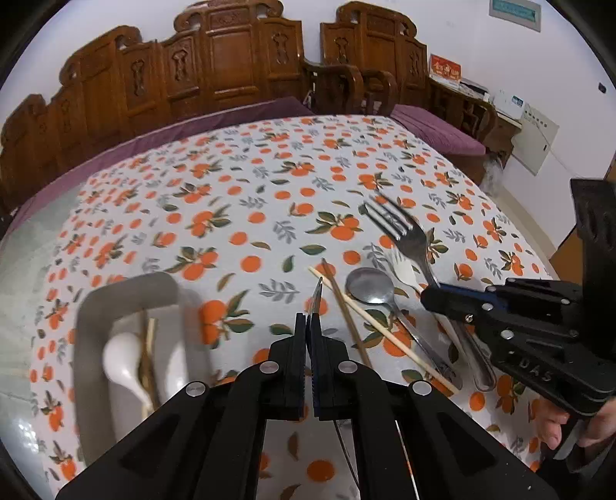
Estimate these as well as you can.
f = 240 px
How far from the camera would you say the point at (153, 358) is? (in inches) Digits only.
6.7

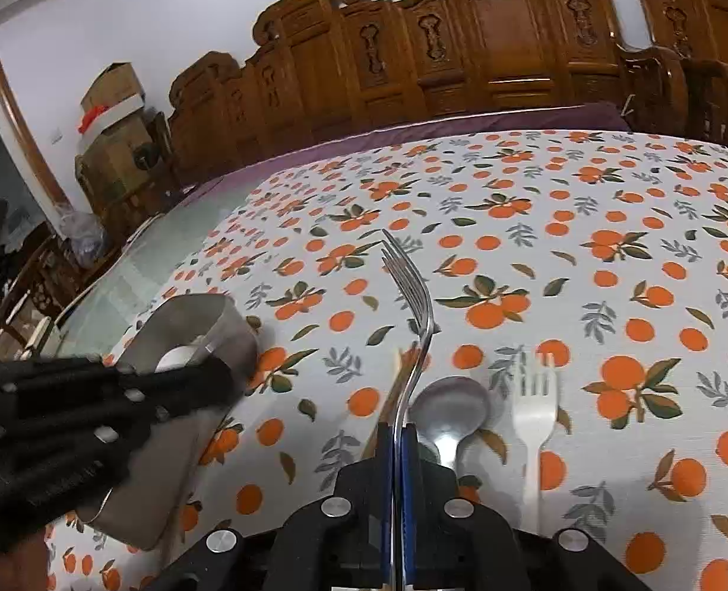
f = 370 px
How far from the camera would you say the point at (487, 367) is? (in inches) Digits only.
8.1

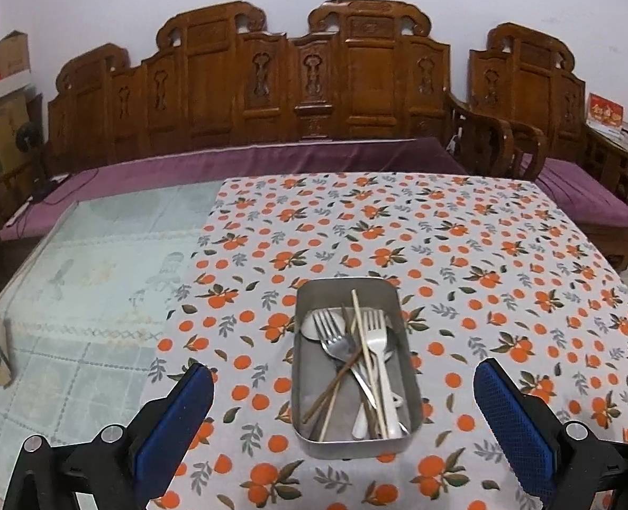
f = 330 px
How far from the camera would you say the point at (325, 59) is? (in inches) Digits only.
47.3

